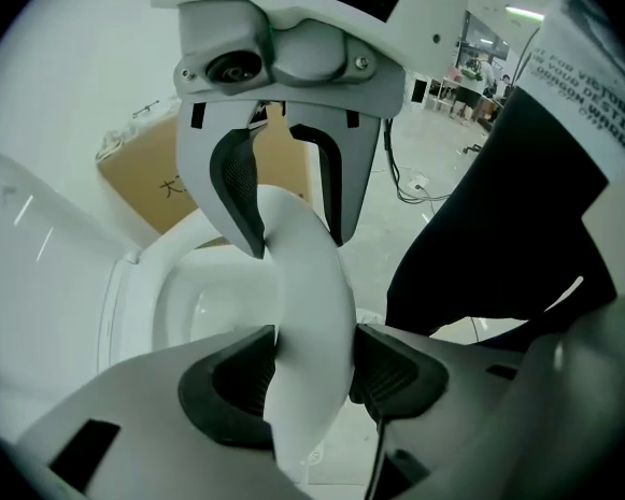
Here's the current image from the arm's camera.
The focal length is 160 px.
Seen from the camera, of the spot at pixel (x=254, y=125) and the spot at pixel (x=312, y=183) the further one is the spot at pixel (x=312, y=183).
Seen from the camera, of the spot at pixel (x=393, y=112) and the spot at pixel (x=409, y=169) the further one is the spot at pixel (x=409, y=169).
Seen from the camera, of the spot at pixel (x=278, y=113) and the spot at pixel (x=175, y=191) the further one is the spot at pixel (x=175, y=191).
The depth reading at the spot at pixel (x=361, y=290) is 69.6 centimetres.
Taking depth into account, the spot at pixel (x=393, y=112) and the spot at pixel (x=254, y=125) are 7.0 centimetres apart.
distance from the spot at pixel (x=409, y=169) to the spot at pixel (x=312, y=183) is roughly 79.7 centimetres
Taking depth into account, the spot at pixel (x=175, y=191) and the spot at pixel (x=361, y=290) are 88.4 centimetres apart.
